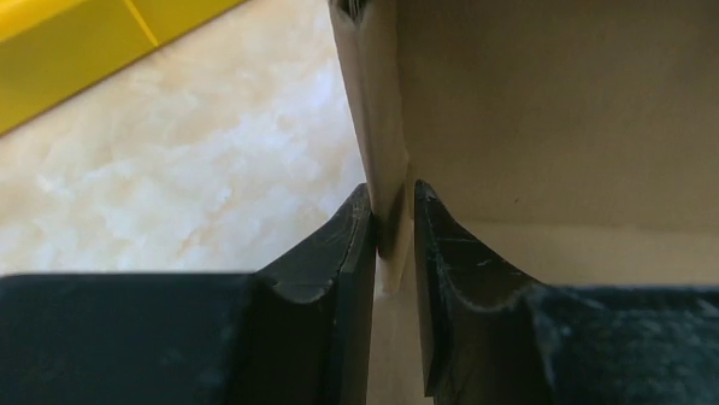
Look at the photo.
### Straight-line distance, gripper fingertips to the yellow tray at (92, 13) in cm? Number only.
15.3

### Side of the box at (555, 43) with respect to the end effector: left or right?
right

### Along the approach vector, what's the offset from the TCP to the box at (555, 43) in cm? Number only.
0.9

